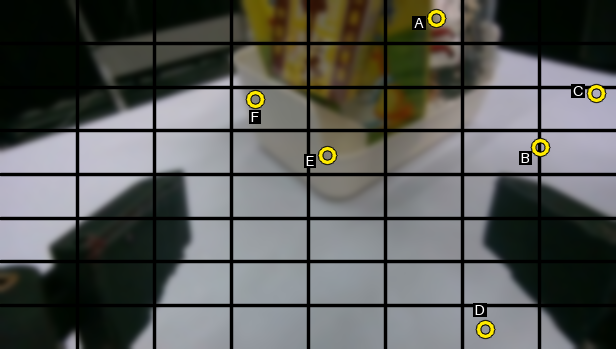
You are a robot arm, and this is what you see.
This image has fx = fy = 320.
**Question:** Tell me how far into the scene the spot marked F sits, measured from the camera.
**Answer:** It's about 0.266 m away.

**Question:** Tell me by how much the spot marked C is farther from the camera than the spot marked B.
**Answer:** Around 0.075 m, I think.

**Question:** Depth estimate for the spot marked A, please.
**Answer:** Somewhere near 0.285 m.

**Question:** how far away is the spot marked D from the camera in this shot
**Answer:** That's 0.176 m.

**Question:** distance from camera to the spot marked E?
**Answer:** It's 0.219 m away.

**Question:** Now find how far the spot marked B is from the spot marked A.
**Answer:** Looks like 0.157 m.

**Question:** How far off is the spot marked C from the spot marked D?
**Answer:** I'd say 0.364 m.

